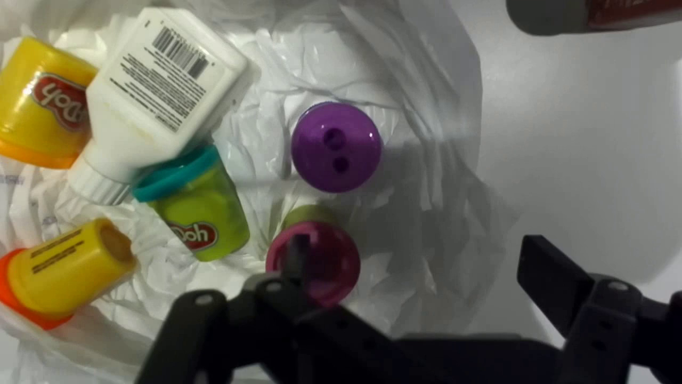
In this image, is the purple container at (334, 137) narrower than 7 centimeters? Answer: Yes
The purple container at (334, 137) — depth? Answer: About 194 millimeters
